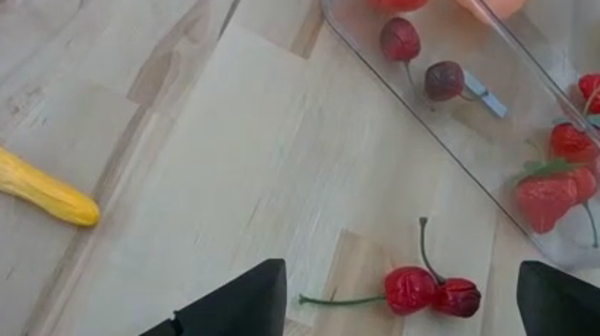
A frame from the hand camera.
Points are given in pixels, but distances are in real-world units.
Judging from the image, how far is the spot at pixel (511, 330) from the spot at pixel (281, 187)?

0.143 meters.

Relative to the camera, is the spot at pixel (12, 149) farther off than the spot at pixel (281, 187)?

No.

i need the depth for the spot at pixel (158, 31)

0.234 meters.

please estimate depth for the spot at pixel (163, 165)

0.211 meters.

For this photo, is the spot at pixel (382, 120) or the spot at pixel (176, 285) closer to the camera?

The spot at pixel (176, 285).

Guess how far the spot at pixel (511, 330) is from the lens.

0.235 meters.

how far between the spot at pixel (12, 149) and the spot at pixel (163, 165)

0.054 meters.

